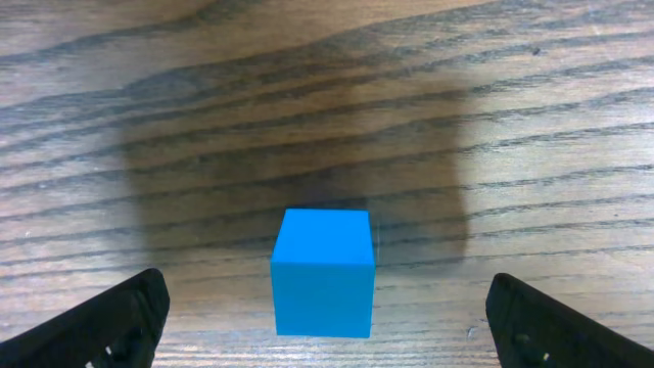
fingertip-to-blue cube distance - 2.1cm
